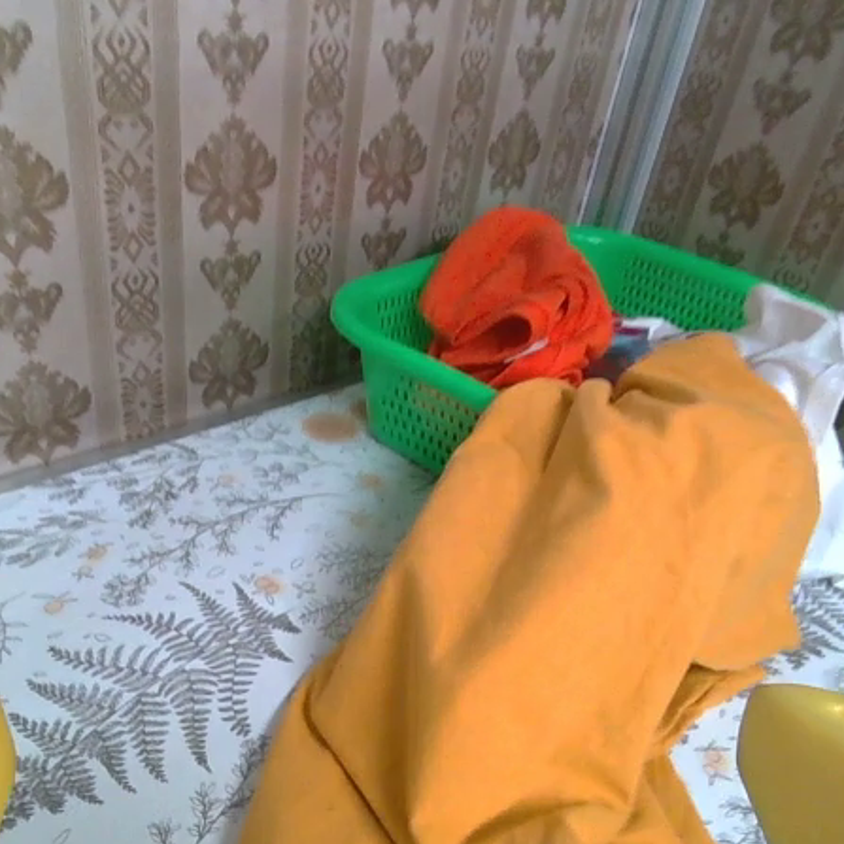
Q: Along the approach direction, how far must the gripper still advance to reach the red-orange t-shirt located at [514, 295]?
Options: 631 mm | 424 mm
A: 424 mm
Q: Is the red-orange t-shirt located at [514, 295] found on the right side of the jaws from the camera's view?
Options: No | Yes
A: Yes
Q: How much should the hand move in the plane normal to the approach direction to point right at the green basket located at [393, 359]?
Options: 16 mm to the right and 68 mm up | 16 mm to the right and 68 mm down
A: 16 mm to the right and 68 mm down
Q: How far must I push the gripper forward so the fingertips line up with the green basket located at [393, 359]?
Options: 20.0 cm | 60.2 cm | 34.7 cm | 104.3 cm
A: 34.7 cm
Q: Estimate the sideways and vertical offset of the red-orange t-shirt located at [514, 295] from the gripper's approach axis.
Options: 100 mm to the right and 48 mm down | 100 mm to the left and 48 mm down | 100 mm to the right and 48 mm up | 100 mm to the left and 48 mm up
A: 100 mm to the right and 48 mm down
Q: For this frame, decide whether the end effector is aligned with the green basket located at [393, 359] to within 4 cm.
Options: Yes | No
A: No
